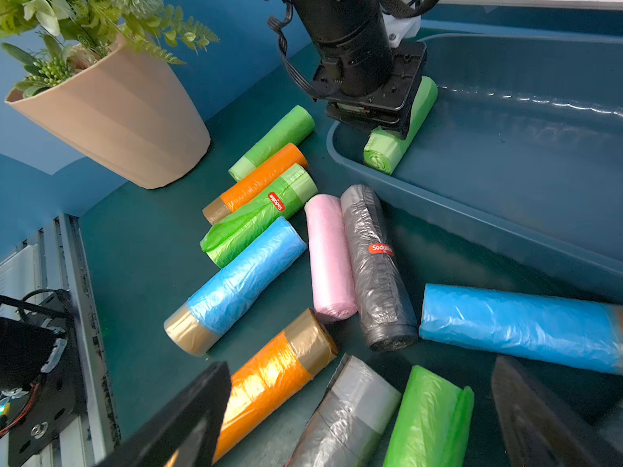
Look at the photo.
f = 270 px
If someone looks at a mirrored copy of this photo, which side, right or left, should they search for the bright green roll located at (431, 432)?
left
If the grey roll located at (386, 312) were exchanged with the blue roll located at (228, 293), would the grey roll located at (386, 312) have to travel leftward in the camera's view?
yes
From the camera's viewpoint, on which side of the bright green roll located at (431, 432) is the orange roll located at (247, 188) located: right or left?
left
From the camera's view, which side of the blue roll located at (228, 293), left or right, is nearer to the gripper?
right
